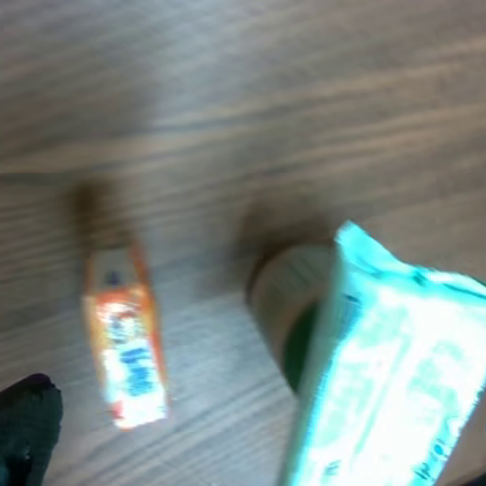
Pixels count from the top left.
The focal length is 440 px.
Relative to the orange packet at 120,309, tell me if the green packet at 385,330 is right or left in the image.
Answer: right
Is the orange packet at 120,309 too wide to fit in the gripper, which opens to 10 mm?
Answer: yes
